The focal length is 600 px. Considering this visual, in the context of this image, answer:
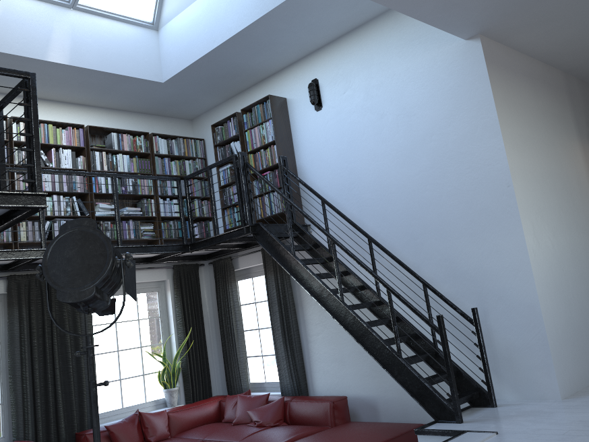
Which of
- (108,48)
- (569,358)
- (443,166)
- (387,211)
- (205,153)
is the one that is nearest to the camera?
(569,358)

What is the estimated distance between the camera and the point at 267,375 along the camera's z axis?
7831 mm

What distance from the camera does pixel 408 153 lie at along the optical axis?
6.09 metres

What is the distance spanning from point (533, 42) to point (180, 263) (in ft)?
16.9

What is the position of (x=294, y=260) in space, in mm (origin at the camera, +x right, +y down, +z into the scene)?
(3, 395, 6057)

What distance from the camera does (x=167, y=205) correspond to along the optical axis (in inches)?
312

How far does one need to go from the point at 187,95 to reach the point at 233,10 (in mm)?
1789

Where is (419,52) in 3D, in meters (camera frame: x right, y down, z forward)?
(1.27, -1.72, 5.98)

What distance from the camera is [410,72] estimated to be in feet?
19.9

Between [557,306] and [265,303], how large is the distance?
146 inches

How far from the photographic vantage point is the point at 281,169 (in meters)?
7.00

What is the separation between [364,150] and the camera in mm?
6491

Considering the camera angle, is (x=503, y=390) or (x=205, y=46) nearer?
(x=503, y=390)

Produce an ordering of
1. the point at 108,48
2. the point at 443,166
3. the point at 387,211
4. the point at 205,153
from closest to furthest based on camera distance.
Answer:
the point at 443,166 → the point at 387,211 → the point at 108,48 → the point at 205,153

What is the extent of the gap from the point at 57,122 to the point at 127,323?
2.63m

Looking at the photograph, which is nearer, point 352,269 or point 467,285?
point 467,285

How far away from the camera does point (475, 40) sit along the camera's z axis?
5.54 m

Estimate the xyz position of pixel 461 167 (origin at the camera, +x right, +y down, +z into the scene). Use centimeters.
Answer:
(159, -51, 566)

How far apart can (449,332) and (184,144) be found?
15.1ft

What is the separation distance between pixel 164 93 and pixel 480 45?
13.3 feet

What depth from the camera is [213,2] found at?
6.58 m

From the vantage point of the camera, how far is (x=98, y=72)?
6756 mm
